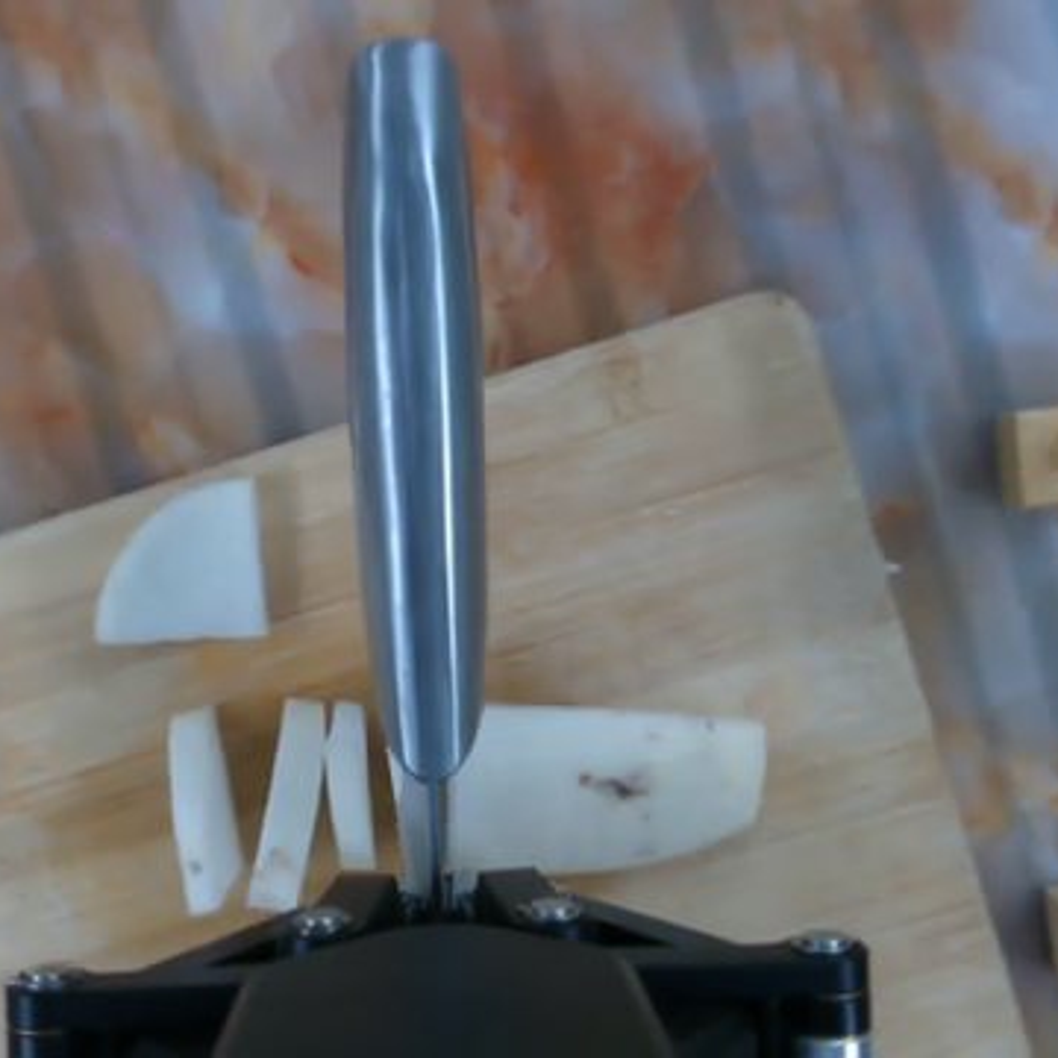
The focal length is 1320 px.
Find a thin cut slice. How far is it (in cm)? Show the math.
Position in the image: (198, 765)
Opposite edges: (186, 713), (220, 910)
Apparent size = √((220 - 186)² + (910 - 713)²) = 200 px
True size ≈ 4.5 cm
Depth = focal length × true size / apparent size = 1320 × 4.5 / 200 = 29.7 cm
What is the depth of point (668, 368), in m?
0.298
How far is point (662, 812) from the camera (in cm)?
29.7
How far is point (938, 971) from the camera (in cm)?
30.5
